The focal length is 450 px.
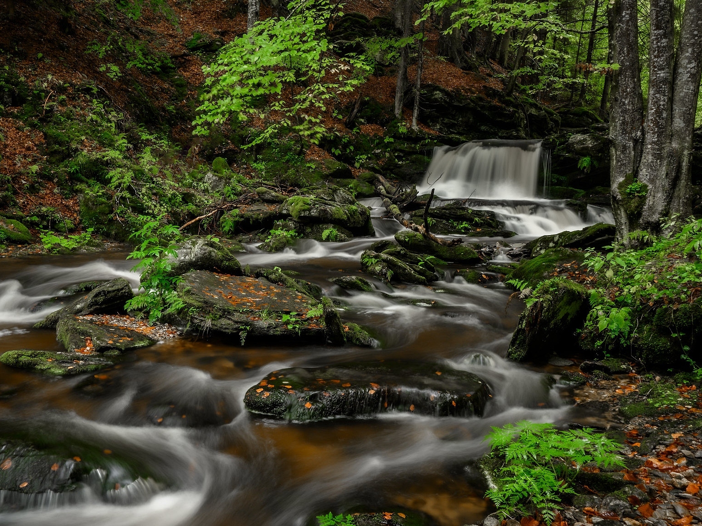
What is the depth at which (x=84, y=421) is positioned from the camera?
3.97 m

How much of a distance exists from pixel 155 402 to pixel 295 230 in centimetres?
817

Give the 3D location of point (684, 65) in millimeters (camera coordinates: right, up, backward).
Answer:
(4457, 2669, -6581)

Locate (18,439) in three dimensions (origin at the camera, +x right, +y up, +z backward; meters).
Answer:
(-2.57, -1.36, -3.24)

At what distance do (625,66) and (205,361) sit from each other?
786 cm

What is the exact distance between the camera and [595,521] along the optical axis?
9.06 ft

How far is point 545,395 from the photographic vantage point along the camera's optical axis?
509 centimetres

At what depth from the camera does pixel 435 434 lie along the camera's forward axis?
14.3ft

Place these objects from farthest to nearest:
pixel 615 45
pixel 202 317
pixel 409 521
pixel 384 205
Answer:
1. pixel 384 205
2. pixel 615 45
3. pixel 202 317
4. pixel 409 521

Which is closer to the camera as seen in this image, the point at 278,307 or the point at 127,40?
the point at 278,307

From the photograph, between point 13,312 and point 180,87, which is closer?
point 13,312

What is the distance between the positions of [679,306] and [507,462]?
297 centimetres

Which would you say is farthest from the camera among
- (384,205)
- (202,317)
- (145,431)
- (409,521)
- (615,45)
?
(384,205)

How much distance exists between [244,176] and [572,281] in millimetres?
10758

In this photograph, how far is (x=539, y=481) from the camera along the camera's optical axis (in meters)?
3.01

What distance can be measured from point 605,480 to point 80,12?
21892 mm

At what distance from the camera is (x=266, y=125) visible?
17.4m

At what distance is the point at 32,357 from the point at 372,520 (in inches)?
165

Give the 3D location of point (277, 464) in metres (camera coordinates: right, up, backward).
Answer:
(-0.64, -1.72, -3.82)

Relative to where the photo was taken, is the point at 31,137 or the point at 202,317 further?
the point at 31,137

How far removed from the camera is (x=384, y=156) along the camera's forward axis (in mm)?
19564

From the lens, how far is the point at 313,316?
20.2ft

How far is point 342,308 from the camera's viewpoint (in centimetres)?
769
